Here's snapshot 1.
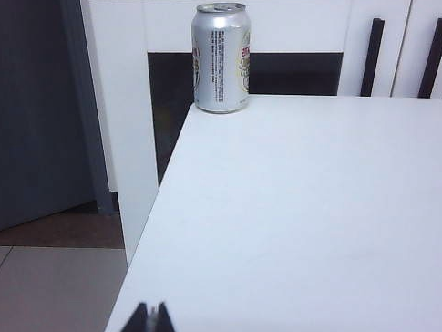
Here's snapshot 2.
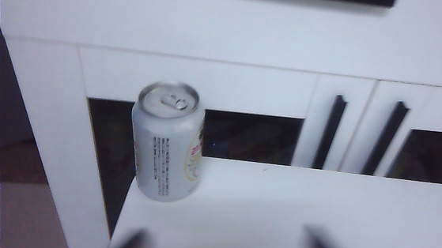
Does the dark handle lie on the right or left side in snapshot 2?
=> Right.
